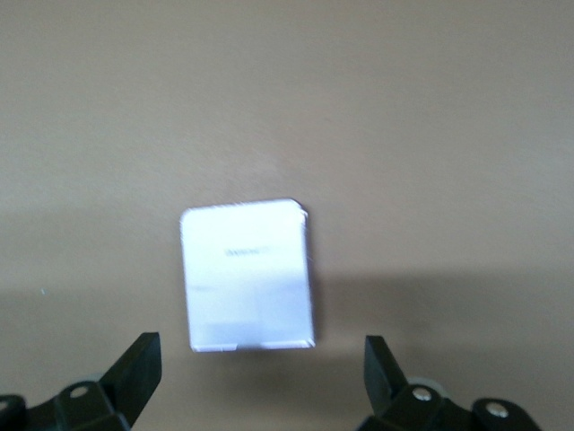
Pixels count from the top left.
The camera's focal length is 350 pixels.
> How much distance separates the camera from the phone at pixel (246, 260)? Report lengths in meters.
approx. 0.201 m
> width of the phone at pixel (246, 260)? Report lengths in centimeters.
approx. 7.3 cm
